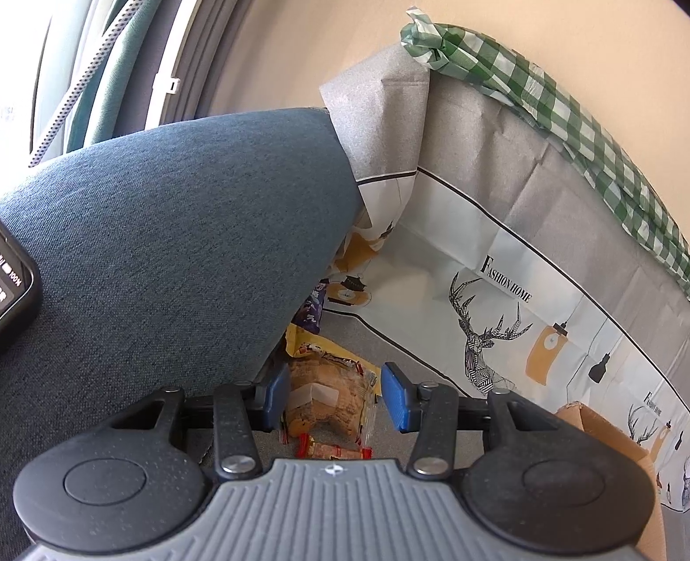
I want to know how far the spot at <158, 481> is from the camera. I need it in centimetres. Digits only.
4.9
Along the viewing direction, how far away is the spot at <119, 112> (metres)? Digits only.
0.456
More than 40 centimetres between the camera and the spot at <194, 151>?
no
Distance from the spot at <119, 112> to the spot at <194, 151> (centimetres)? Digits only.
49.9
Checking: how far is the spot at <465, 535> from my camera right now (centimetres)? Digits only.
4.1
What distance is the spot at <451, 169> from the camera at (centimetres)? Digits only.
44.7
